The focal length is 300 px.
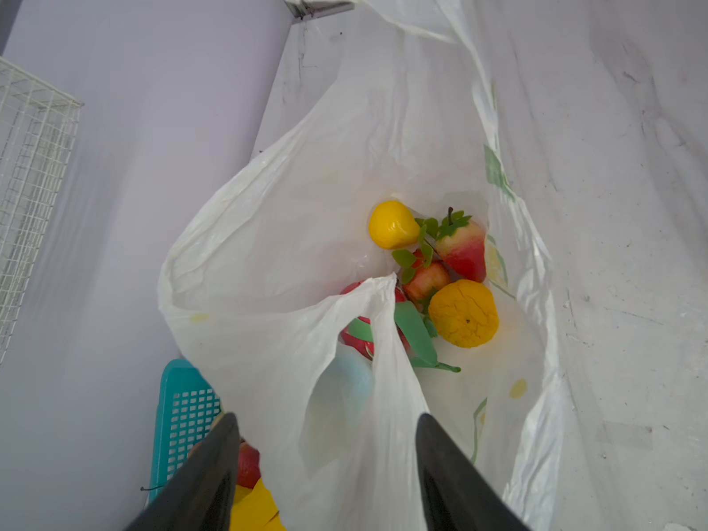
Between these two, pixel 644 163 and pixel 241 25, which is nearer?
pixel 644 163

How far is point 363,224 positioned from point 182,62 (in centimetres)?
41.8

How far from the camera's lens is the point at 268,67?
628 mm

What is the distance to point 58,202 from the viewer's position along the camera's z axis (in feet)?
1.237

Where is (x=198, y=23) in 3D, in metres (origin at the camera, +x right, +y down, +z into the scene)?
(-0.269, -0.390, 0.487)

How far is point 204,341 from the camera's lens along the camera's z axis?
0.153 meters

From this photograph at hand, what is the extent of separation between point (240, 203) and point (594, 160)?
0.386m

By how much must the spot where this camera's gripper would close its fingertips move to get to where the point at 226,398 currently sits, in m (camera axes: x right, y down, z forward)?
(-0.056, 0.013, 0.053)

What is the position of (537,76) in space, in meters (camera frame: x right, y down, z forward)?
(0.232, -0.226, 0.399)

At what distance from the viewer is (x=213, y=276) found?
0.215 m

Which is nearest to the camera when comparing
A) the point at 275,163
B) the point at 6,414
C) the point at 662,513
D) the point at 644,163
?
the point at 275,163

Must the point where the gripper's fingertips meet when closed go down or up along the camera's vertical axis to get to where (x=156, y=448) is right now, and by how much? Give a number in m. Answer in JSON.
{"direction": "down", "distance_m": 0.206}

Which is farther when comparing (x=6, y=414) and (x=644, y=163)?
(x=6, y=414)

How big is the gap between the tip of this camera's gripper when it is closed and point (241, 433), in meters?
0.073

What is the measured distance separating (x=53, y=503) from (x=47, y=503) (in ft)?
0.034

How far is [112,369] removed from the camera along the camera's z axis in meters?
0.481

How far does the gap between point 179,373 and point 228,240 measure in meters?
0.350

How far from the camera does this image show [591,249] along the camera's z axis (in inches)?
13.47

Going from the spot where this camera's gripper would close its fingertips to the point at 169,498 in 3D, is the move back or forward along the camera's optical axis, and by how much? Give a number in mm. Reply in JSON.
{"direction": "back", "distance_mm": 34}

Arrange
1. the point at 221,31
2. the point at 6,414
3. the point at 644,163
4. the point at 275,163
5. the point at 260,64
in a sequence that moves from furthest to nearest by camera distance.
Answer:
the point at 260,64, the point at 221,31, the point at 6,414, the point at 644,163, the point at 275,163

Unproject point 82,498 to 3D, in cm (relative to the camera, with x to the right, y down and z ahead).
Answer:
(-47.1, 37.7, 48.0)

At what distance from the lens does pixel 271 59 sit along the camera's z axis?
633 millimetres

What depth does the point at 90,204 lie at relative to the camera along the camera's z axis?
0.409m

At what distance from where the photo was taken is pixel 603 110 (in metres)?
0.362

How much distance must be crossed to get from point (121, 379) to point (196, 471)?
1.930 ft

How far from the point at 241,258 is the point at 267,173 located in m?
0.071

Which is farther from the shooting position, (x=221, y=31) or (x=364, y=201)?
(x=221, y=31)
